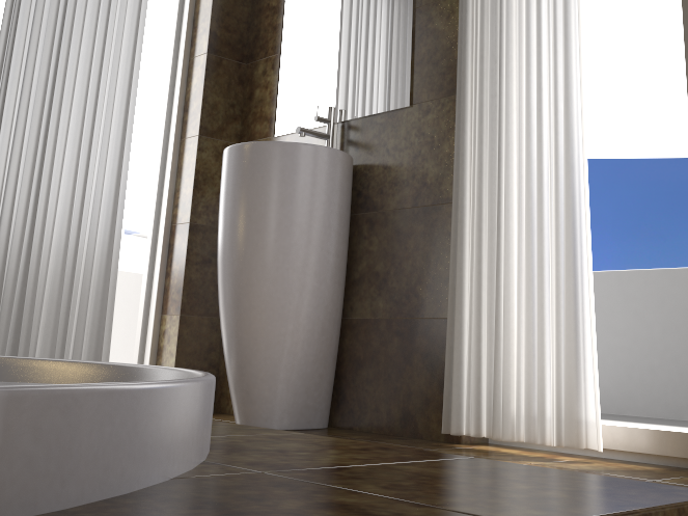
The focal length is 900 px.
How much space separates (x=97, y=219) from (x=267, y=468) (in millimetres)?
2494

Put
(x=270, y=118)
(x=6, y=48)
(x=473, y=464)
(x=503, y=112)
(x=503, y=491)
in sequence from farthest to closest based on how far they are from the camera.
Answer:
1. (x=270, y=118)
2. (x=6, y=48)
3. (x=503, y=112)
4. (x=473, y=464)
5. (x=503, y=491)

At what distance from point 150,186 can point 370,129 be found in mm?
1118

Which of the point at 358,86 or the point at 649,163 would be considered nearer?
the point at 358,86

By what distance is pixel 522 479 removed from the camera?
988mm

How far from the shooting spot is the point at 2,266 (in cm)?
309

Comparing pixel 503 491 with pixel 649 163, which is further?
pixel 649 163

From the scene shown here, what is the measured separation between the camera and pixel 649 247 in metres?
16.2

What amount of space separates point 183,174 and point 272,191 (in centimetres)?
91

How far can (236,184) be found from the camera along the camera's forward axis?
2998 millimetres

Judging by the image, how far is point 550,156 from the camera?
101 inches

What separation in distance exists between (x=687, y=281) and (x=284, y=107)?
8.71 ft

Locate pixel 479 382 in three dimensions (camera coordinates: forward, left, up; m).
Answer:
(2.65, -0.39, -0.34)

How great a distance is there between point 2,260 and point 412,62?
152 cm

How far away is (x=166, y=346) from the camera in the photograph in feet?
12.0

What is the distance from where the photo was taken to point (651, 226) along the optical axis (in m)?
16.3

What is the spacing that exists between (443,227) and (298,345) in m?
0.59

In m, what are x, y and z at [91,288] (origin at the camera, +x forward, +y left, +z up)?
(3.35, 0.90, -0.10)

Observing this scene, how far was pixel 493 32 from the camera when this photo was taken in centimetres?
274

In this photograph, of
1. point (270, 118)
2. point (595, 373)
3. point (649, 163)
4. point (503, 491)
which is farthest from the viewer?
point (649, 163)

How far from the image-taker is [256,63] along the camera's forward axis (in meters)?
3.78

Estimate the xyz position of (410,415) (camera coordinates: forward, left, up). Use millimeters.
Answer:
(2923, -209, -476)

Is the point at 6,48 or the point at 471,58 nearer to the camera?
the point at 471,58
